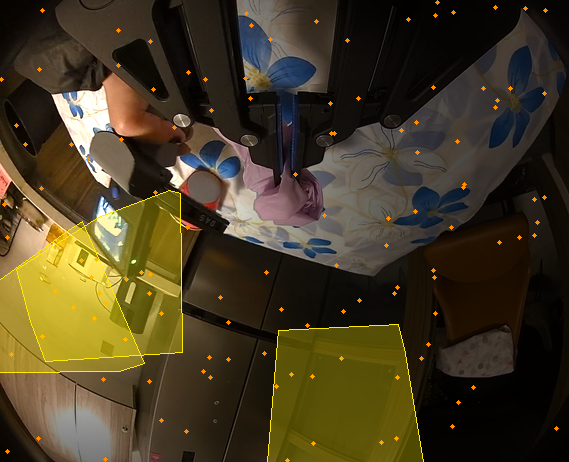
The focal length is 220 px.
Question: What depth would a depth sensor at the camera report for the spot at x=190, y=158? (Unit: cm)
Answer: I'd estimate 25.8 cm.

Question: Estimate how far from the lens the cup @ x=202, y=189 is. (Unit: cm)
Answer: 26.4 cm.

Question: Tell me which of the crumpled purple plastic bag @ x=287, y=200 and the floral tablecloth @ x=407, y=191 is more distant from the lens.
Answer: That's the floral tablecloth.

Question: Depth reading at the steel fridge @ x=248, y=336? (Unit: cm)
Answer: It's about 84.8 cm away.

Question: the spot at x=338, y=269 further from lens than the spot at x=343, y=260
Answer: yes

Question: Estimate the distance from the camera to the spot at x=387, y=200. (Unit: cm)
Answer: 22.7 cm, roughly.

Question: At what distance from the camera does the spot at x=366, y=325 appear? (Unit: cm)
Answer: Roughly 96.3 cm.

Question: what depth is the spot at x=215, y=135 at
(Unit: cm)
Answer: I'd say 21.4 cm.

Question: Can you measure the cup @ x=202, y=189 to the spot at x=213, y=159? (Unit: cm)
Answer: It comes to 4.3 cm.

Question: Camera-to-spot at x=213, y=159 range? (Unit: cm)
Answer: Roughly 25.2 cm from the viewpoint.

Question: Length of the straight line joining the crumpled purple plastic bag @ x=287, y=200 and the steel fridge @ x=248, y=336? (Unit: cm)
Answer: They're about 87.8 cm apart.

